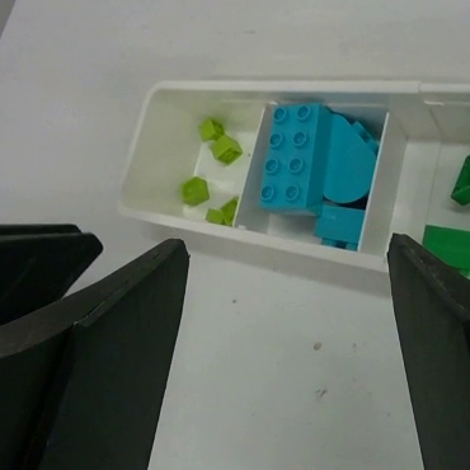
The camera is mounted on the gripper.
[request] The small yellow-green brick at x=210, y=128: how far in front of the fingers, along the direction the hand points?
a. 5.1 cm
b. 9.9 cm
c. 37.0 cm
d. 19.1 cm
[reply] d. 19.1 cm
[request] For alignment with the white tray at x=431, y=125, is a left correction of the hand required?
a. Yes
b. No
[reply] b. No
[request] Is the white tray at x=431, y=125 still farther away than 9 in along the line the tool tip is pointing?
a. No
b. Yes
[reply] a. No
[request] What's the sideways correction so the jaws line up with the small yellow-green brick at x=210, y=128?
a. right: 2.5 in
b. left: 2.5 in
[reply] b. left: 2.5 in
